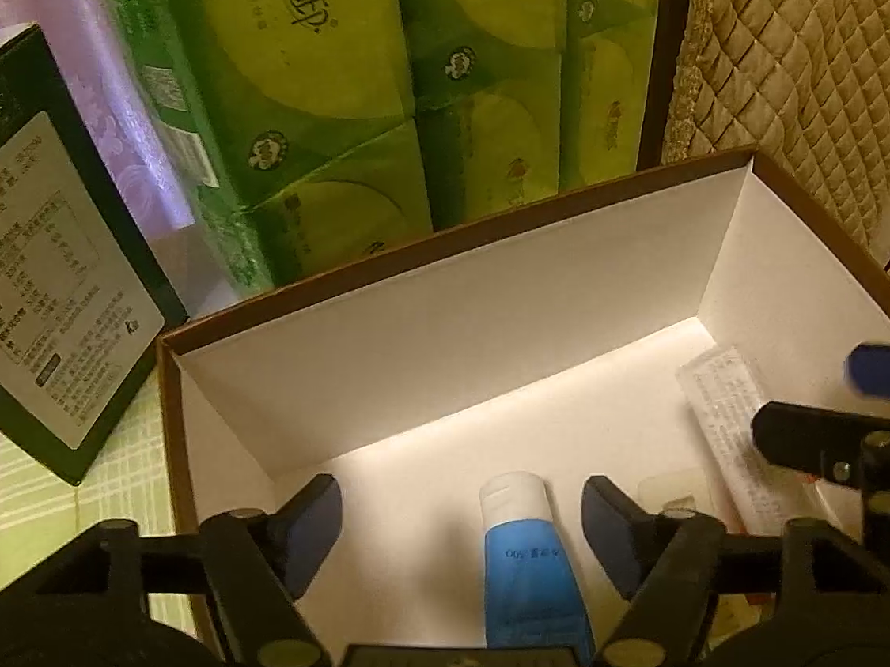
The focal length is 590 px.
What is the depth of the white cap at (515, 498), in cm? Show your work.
Physical span ≈ 2.8 cm
Opposite edges: (480, 503), (546, 495)
Span in pixels = √((546 - 480)² + (503 - 495)²) = 66 px
Distance = focal length · physical span / span in pixels = 590 · 2.8 / 66 = 25.0 cm
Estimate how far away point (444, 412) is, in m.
0.280
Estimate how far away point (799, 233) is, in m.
0.214
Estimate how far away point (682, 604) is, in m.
0.069
